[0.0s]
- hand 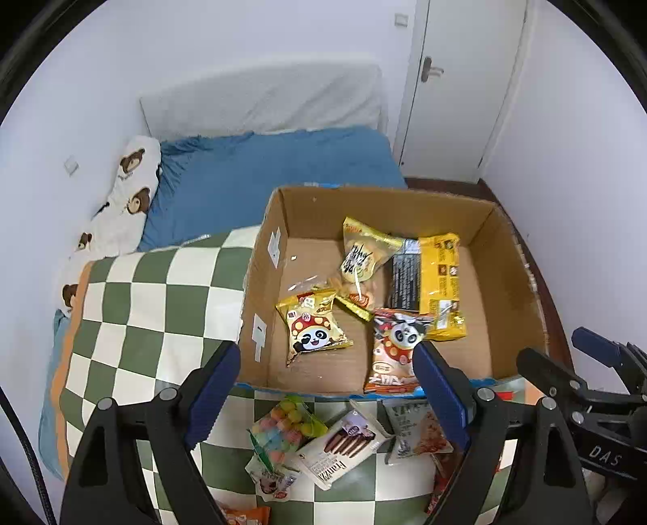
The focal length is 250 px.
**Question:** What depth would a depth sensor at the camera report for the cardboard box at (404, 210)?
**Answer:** ~329 mm

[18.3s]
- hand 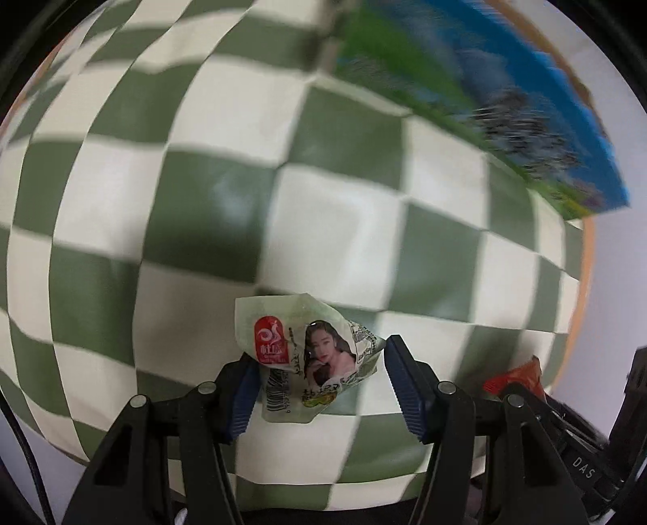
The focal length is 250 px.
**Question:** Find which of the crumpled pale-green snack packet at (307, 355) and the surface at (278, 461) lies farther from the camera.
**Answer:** the surface at (278, 461)

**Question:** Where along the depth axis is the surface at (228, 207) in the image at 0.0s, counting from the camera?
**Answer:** ~945 mm

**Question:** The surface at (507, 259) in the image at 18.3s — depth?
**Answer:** ~170 mm

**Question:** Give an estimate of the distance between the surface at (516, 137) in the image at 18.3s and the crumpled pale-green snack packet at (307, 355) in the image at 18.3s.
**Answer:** ~252 mm

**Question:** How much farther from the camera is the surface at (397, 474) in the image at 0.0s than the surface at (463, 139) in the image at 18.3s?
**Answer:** 53 mm

